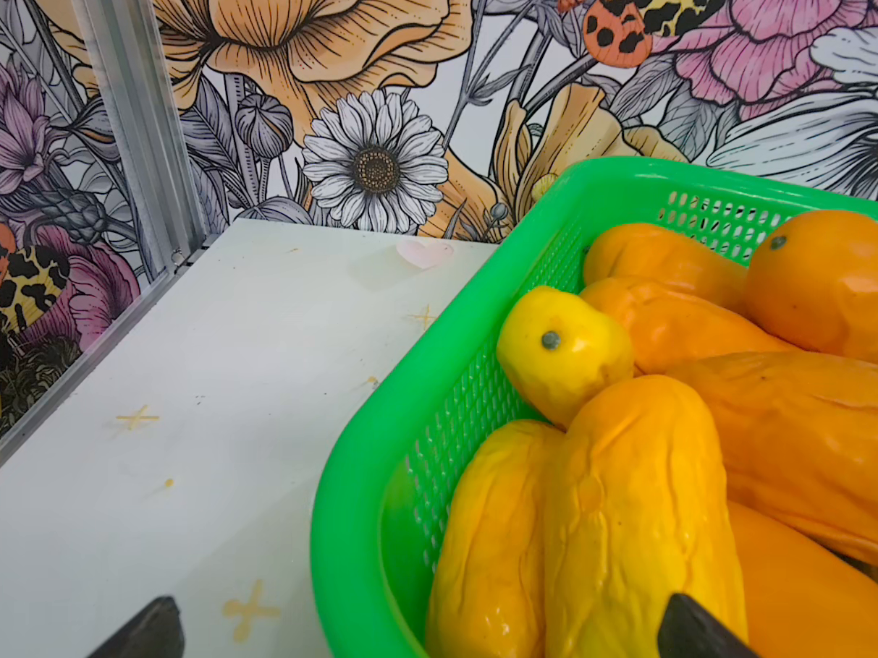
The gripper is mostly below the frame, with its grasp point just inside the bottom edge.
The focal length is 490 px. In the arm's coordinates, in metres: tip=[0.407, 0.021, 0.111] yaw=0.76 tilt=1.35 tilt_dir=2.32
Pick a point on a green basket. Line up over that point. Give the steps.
Green basket: pixel (377, 646)
Where the gripper would land: (425, 655)
Offset right in the picture ~ -0.011 m
Offset up in the picture ~ 0.002 m
Picture right, in the arm's axes = (cos(yaw), sin(yaw)) = (cos(0.76), sin(0.76)) = (0.725, 0.689)
Picture up, in the arm's axes = (-sin(yaw), cos(yaw)) = (-0.689, 0.725)
Move = offset right * picture right + offset up * picture up = -0.011 * (0.725, 0.689) + 0.002 * (-0.689, 0.725) = (-0.009, -0.006) m
Goal = tip + move = (0.407, 0.021) + (-0.009, -0.006) = (0.398, 0.015) m
Length of the move = sqrt((-0.009)**2 + (-0.006)**2) = 0.011 m
Already lined up (within 0.02 m)? 0.011 < 0.02, so yes
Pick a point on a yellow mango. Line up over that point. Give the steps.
Yellow mango: pixel (483, 637)
Where the gripper would land: (425, 655)
Offset right in the picture ~ 0.019 m
Offset up in the picture ~ 0.021 m
Picture right, in the arm's axes = (cos(yaw), sin(yaw)) = (cos(0.76), sin(0.76)) = (0.725, 0.689)
Picture up, in the arm's axes = (-sin(yaw), cos(yaw)) = (-0.689, 0.725)
Move = offset right * picture right + offset up * picture up = 0.019 * (0.725, 0.689) + 0.021 * (-0.689, 0.725) = (-0.001, 0.028) m
Goal = tip + move = (0.407, 0.021) + (-0.001, 0.028) = (0.406, 0.049) m
Length of the move = sqrt((-0.001)**2 + 0.028**2) = 0.028 m
Already lined up (within 0.02 m)? 0.028 >= 0.02, so no
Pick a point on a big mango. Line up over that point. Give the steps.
Big mango: pixel (638, 534)
Where the gripper would land: (425, 655)
Offset right in the picture ~ 0.058 m
Offset up in the picture ~ 0.032 m
Picture right, in the arm's axes = (cos(yaw), sin(yaw)) = (cos(0.76), sin(0.76)) = (0.725, 0.689)
Picture up, in the arm's axes = (-sin(yaw), cos(yaw)) = (-0.689, 0.725)
Move = offset right * picture right + offset up * picture up = 0.058 * (0.725, 0.689) + 0.032 * (-0.689, 0.725) = (0.020, 0.063) m
Goal = tip + move = (0.407, 0.021) + (0.020, 0.063) = (0.427, 0.084) m
Length of the move = sqrt(0.020**2 + 0.063**2) = 0.066 m
Already lined up (within 0.02 m)? 0.066 >= 0.02, so no
